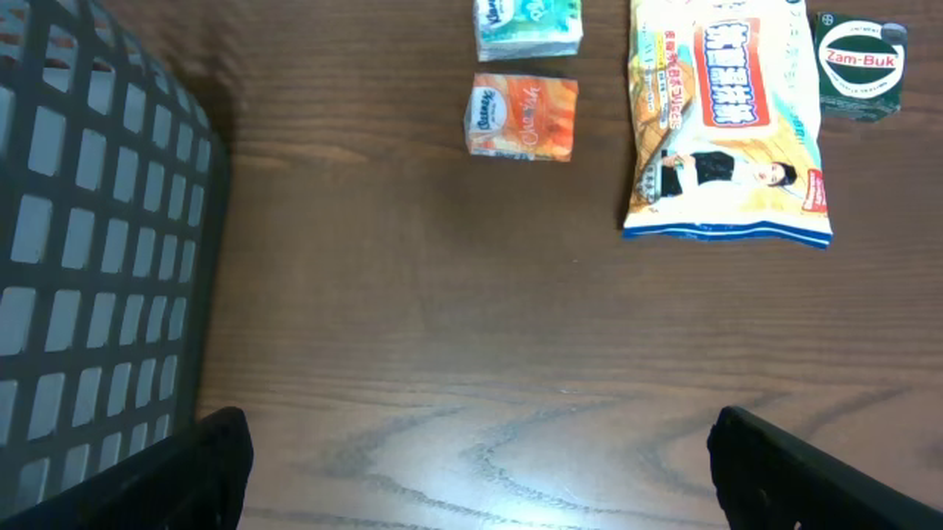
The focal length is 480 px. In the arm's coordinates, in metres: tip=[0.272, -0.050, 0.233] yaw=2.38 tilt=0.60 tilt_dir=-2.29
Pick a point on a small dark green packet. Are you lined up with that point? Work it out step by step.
Small dark green packet: at (859, 43)
Spot straight below the gripper: (483, 363)
Gap right in the image ≈ 0.256 m
Gap up in the image ≈ 0.217 m
Image right, in the arm's axes = (cos(yaw), sin(yaw)) = (cos(2.38), sin(2.38)) = (-0.724, 0.690)
Image up, in the arm's axes = (-sin(yaw), cos(yaw)) = (-0.690, -0.724)
Move = gap right · image right + gap up · image up = 0.256 · (-0.724, 0.690) + 0.217 · (-0.690, -0.724) = (-0.335, 0.020) m
Goal = tip + move = (0.272, -0.050) + (-0.335, 0.020) = (-0.063, -0.030) m
Distance to move = √((-0.335)² + 0.020²) = 0.336 m
Lined up (within 0.02 m)? 0.336 ≥ 0.02, so no
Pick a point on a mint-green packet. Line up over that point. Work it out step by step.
Mint-green packet: at (525, 28)
Spot straight below the gripper: (483, 363)
Gap right in the image ≈ 0.028 m
Gap up in the image ≈ 0.228 m
Image right, in the arm's axes = (cos(yaw), sin(yaw)) = (cos(2.38), sin(2.38)) = (-0.724, 0.690)
Image up, in the arm's axes = (-sin(yaw), cos(yaw)) = (-0.690, -0.724)
Move = gap right · image right + gap up · image up = 0.028 · (-0.724, 0.690) + 0.228 · (-0.690, -0.724) = (-0.178, -0.146) m
Goal = tip + move = (0.272, -0.050) + (-0.178, -0.146) = (0.094, -0.196) m
Distance to move = √((-0.178)² + (-0.146)²) = 0.230 m
Lined up before the move (within 0.02 m)? 0.230 ≥ 0.02, so no
